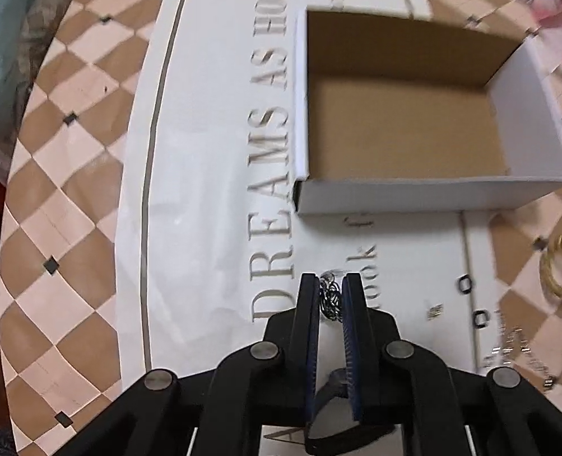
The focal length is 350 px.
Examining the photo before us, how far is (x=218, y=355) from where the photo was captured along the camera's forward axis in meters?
0.21

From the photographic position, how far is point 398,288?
218 mm

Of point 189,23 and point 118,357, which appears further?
point 189,23

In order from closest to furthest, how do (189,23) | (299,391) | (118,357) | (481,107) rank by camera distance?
(299,391) → (118,357) → (481,107) → (189,23)

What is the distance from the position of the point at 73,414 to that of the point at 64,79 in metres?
0.28

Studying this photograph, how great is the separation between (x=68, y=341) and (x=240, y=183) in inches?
6.96

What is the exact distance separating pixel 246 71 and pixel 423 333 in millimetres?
237

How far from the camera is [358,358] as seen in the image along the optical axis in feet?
0.25

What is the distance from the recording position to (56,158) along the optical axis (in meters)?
0.24

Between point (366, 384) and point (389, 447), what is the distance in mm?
180

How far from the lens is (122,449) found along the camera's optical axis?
2.14 inches

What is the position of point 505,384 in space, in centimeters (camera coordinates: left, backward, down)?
(-4.6, -5.6, 3.5)

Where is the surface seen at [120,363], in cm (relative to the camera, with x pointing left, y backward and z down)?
(11.3, -20.8, 9.5)

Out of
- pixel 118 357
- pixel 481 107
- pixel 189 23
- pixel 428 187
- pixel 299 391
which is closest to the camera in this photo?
pixel 299 391

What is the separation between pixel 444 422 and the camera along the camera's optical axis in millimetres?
51

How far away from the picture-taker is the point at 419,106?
0.24m

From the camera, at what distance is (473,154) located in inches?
9.28

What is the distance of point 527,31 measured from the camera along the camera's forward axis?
272 mm

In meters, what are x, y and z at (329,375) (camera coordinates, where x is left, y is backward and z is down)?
(-0.028, -0.205, 0.095)

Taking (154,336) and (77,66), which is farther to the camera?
(77,66)

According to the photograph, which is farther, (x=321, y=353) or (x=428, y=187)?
(x=321, y=353)

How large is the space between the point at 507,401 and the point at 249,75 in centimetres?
26.5

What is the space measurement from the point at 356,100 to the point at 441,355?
199mm
